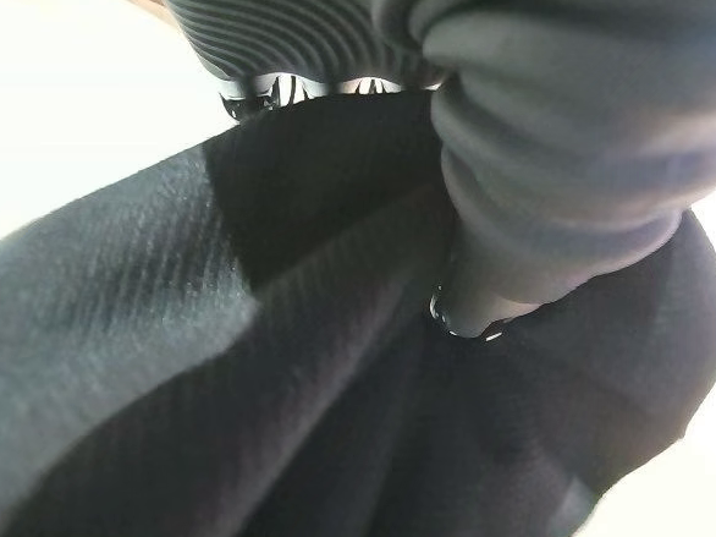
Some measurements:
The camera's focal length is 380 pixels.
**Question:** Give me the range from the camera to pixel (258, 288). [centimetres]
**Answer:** I'd estimate 5.9 centimetres.

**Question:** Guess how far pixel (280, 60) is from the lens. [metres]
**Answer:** I'd say 0.070 metres.

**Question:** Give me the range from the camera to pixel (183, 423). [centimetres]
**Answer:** Depth: 4.8 centimetres.

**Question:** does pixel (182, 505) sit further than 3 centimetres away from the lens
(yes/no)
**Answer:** Yes.

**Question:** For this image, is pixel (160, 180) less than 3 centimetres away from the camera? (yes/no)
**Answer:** No.

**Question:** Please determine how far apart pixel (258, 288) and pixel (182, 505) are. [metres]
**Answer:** Around 0.029 metres, point to point.

